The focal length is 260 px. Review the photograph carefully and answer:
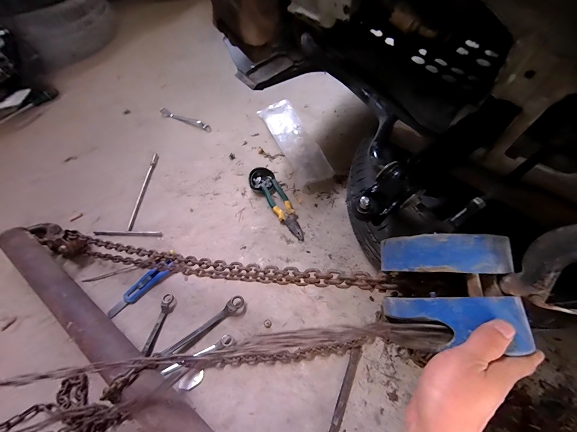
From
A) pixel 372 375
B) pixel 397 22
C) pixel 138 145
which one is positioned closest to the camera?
pixel 397 22

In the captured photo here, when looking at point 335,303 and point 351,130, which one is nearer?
point 335,303

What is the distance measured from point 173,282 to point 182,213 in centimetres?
20.5

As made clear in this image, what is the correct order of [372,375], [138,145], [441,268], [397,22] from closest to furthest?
[441,268], [397,22], [372,375], [138,145]

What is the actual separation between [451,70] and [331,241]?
1.815 feet

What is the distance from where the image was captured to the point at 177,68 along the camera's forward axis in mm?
1114

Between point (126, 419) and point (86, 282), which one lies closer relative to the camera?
point (126, 419)

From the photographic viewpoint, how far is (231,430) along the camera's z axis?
494mm

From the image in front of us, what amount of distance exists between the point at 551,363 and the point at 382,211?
1.706ft

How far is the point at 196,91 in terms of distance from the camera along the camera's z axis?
1046 millimetres

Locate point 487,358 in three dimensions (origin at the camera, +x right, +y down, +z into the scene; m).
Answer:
(0.168, 0.121, 0.217)

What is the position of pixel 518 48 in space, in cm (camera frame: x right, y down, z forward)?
(30.6, -22.3, 34.1)

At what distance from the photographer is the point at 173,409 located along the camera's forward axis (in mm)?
404

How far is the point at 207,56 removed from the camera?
108.1 cm

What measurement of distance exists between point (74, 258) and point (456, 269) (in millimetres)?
832

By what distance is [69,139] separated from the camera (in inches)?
34.84

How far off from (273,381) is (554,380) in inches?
22.53

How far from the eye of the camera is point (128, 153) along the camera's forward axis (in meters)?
0.90

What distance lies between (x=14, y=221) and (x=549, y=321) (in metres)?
1.31

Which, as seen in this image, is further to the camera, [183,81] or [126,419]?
[183,81]

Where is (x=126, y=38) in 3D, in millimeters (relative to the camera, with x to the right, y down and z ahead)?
(-786, -862, 1247)

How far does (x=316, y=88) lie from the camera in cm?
101.3

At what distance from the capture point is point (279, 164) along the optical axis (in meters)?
0.84
